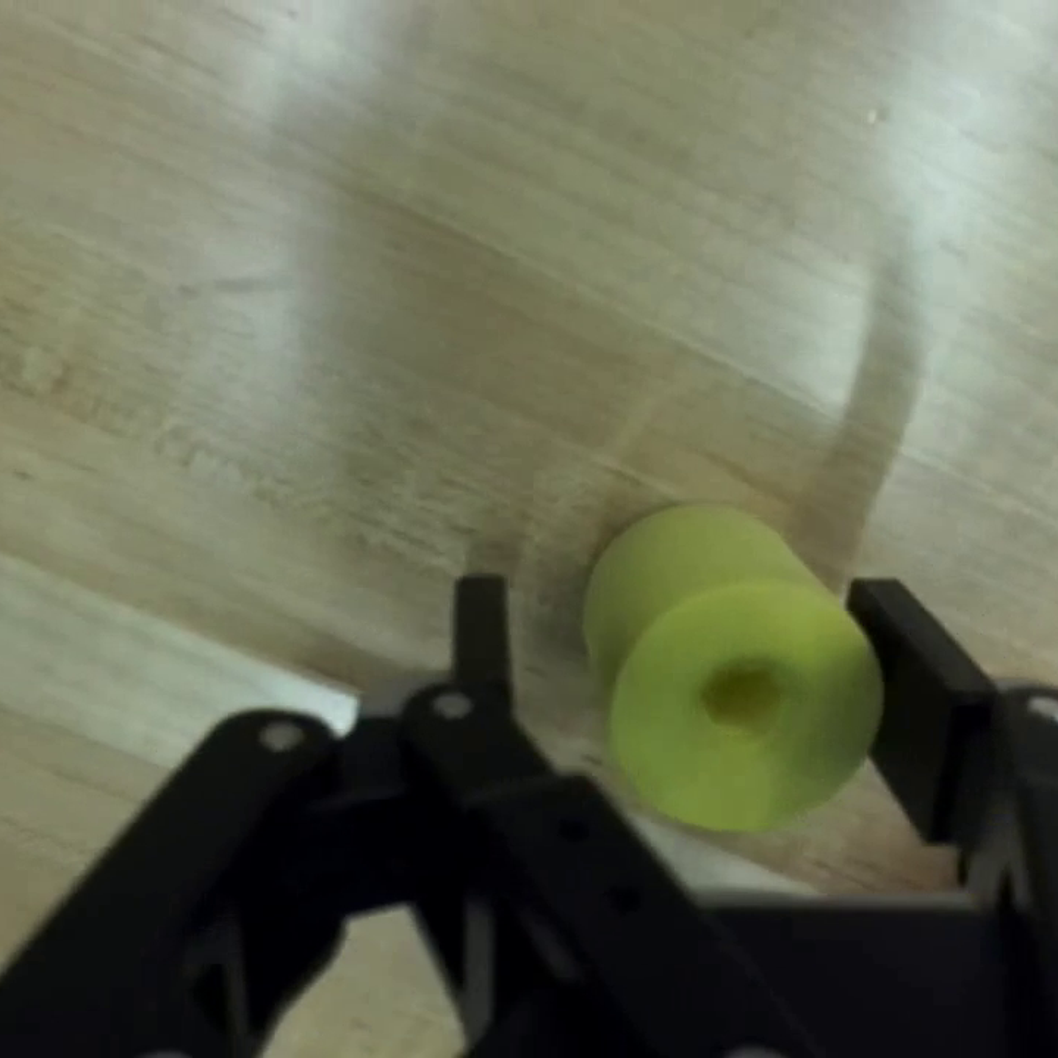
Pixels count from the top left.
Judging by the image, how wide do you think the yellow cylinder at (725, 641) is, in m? approx. 0.036 meters
